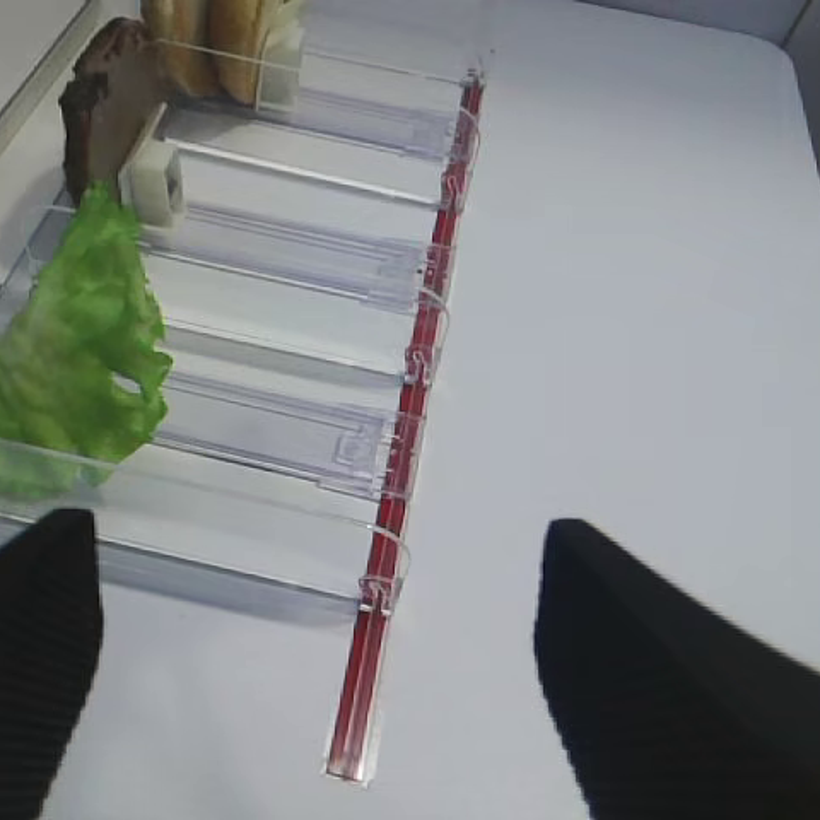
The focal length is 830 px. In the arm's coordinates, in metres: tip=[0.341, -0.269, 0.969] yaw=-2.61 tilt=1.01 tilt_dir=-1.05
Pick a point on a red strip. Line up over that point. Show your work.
Red strip: at (369, 631)
Going straight down, the gripper lands at: (311, 788)
Gap right in the picture ≈ 0.020 m
Gap up in the picture ≈ 0.051 m
Picture right, in the arm's axes = (cos(yaw), sin(yaw)) = (cos(-2.61), sin(-2.61)) = (-0.862, -0.507)
Picture up, in the arm's axes = (-sin(yaw), cos(yaw)) = (0.507, -0.862)
Move = gap right × picture right + gap up × picture up = 0.020 × (-0.862, -0.507) + 0.051 × (0.507, -0.862) = (0.009, -0.054) m
New position = tip + move = (0.341, -0.269) + (0.009, -0.054) = (0.350, -0.323) m
Length of the move = √(0.009² + (-0.054)²) = 0.055 m
Lined up before the move (within 0.02 m)? 0.055 ≥ 0.02, so no
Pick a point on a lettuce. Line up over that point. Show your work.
Lettuce: at (74, 374)
Going straight down, the gripper lands at: (311, 788)
Gap right in the picture ≈ -0.083 m
Gap up in the picture ≈ 0.116 m
Picture right, in the arm's axes = (cos(yaw), sin(yaw)) = (cos(-2.61), sin(-2.61)) = (-0.862, -0.507)
Picture up, in the arm's axes = (-sin(yaw), cos(yaw)) = (0.507, -0.862)
Move = gap right × picture right + gap up × picture up = -0.083 × (-0.862, -0.507) + 0.116 × (0.507, -0.862) = (0.130, -0.058) m
New position = tip + move = (0.341, -0.269) + (0.130, -0.058) = (0.471, -0.327) m
Length of the move = √(0.130² + (-0.058)²) = 0.142 m
Lined up before the move (within 0.02 m)? 0.142 ≥ 0.02, so no
